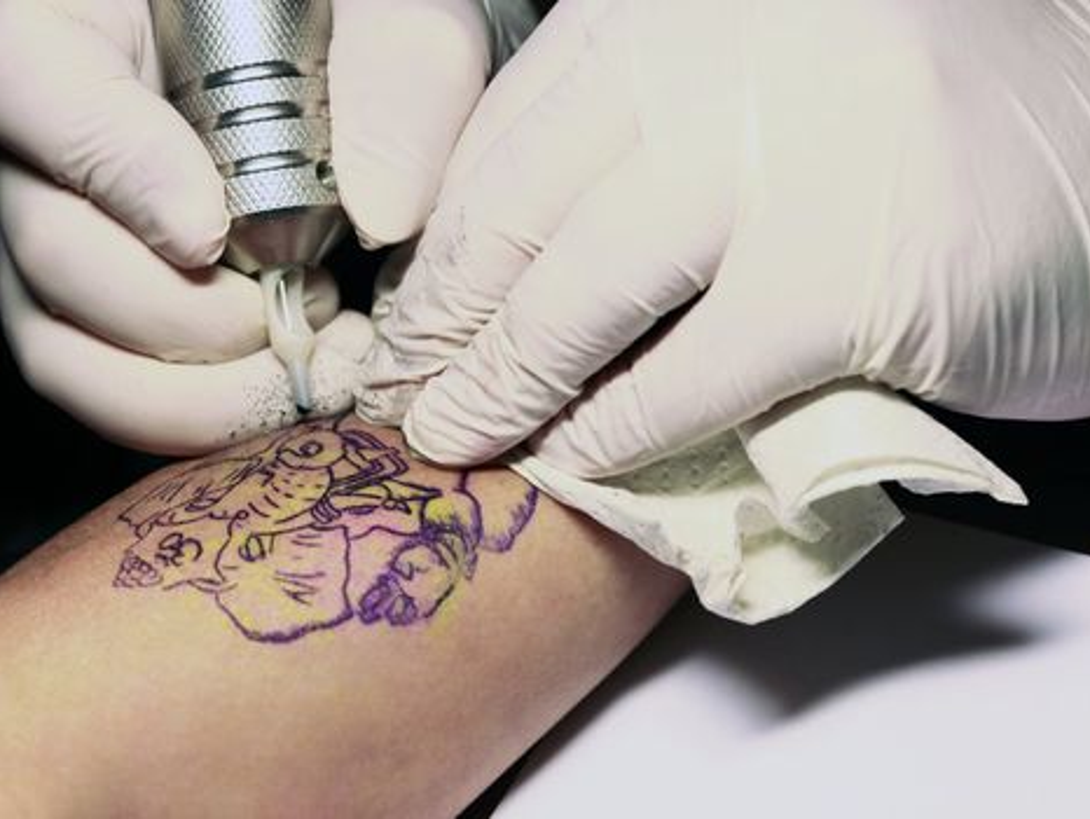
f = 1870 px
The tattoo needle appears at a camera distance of 30.4 centimetres.
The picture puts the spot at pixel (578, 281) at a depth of 27.2 centimetres.
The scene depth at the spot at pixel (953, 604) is 30.2 centimetres.
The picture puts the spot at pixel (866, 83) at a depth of 26.3 centimetres.
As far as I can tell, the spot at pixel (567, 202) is 28.4 centimetres from the camera.
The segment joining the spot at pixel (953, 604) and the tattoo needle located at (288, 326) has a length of 11.7 centimetres.
